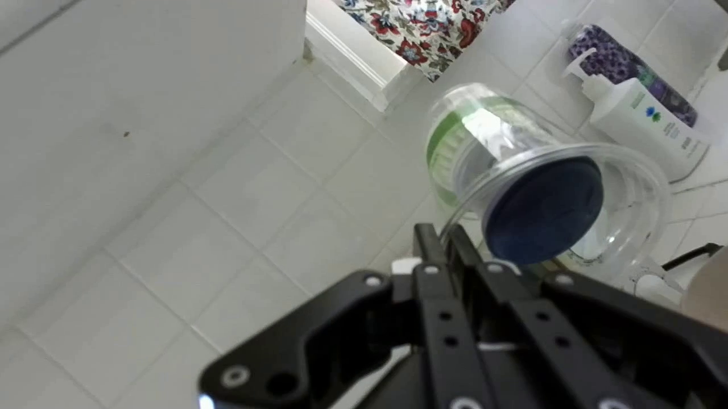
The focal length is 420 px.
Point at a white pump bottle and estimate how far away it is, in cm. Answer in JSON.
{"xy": [630, 115], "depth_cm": 54.0}
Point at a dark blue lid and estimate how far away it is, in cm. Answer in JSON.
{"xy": [544, 213], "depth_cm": 16.8}
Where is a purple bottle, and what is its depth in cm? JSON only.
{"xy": [615, 63], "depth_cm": 62.3}
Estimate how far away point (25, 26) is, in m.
0.217
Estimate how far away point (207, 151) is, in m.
0.513
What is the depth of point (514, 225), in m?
0.168
